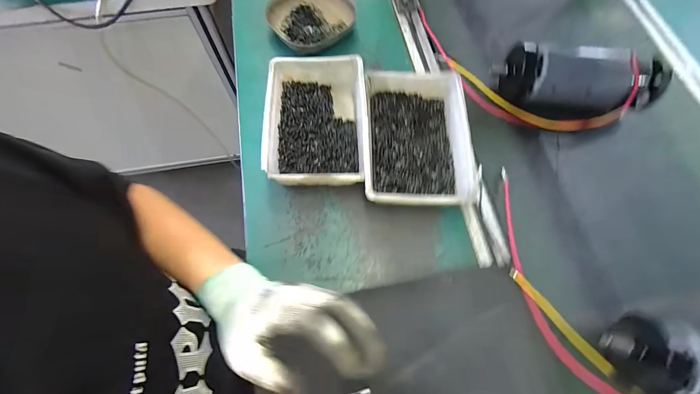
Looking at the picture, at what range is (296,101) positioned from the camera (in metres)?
0.47

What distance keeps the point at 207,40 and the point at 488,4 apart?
0.58 meters

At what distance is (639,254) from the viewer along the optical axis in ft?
1.33

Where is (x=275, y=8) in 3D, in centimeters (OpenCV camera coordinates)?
(-13.2, -33.3, 53.3)

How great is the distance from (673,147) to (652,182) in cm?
7.6

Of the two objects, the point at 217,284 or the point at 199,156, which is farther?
the point at 199,156

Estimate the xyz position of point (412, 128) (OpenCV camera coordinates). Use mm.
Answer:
(94, -103, 453)

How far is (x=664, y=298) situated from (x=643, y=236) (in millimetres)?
83

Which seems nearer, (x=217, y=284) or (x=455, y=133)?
(x=217, y=284)

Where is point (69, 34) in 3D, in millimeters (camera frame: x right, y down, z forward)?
(-560, -324, 603)

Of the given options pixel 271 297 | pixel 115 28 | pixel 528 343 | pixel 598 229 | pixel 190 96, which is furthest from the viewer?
pixel 190 96

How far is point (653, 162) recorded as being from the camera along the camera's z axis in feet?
1.50

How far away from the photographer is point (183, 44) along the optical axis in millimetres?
670

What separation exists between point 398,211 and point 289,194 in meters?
0.15

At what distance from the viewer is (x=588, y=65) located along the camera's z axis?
422 mm

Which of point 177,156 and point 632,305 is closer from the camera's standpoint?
point 632,305

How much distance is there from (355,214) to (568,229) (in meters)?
0.29

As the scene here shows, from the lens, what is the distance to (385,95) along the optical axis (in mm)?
466

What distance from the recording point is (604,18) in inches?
21.92

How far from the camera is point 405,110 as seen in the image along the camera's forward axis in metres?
0.46

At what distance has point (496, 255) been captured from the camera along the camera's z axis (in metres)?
0.40

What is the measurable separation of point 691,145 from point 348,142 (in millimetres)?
529

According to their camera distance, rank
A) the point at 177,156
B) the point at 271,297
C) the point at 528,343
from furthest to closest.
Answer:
the point at 177,156, the point at 528,343, the point at 271,297
